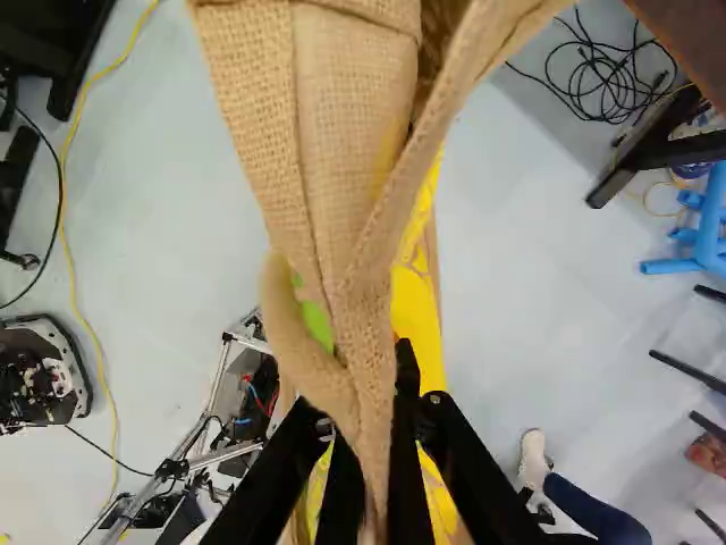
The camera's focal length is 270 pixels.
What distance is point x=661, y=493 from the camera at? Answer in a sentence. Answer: The depth at point x=661, y=493 is 1.51 m.
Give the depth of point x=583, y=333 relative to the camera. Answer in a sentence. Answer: Along the camera's viewing axis, point x=583, y=333 is 1.25 m out.
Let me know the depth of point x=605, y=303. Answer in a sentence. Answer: The camera sees point x=605, y=303 at a depth of 1.22 m.
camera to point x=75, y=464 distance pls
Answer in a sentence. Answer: The depth of point x=75, y=464 is 1.44 m.
